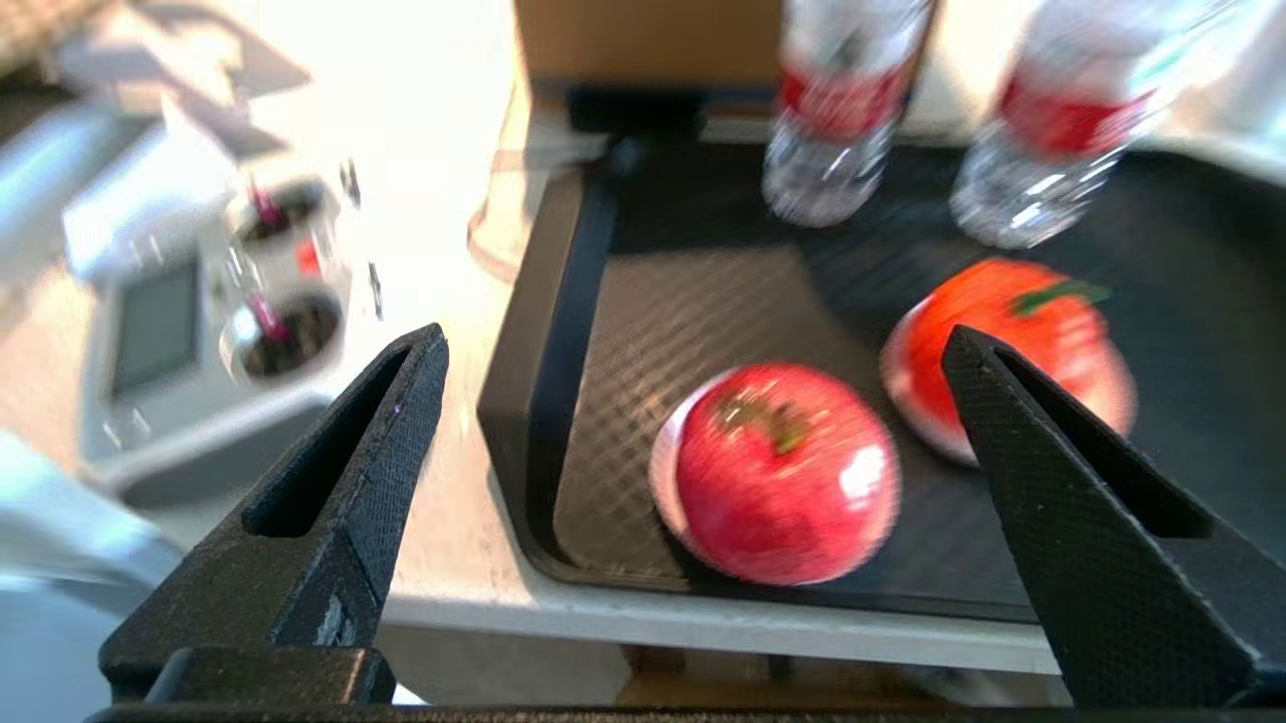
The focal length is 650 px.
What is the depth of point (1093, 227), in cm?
38.1
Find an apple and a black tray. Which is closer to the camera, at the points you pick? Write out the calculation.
Apple: at (788, 478), depth ≈ 23.0 cm
Black tray: at (676, 289), depth ≈ 37.3 cm
Depths: 23.0 < 37.3
Answer: apple
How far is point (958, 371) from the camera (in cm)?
11.8
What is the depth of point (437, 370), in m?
0.12
